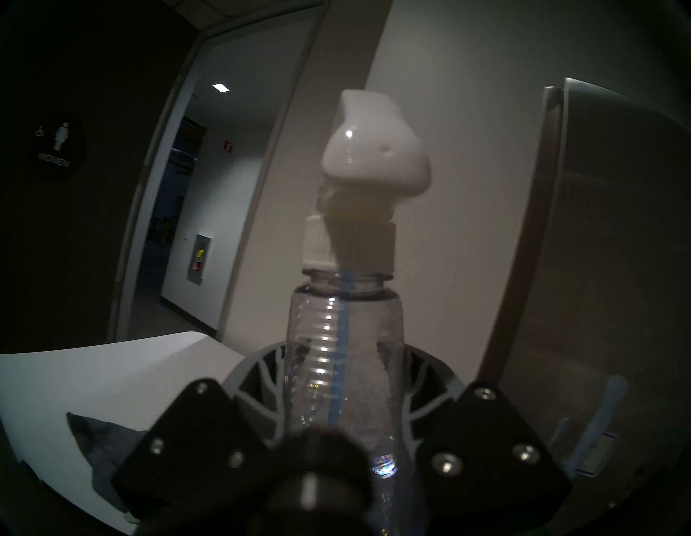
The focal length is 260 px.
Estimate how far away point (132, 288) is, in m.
1.360
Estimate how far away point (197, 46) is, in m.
1.227
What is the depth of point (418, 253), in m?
0.366
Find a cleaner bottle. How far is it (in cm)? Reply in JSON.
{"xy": [344, 352], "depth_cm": 8.7}
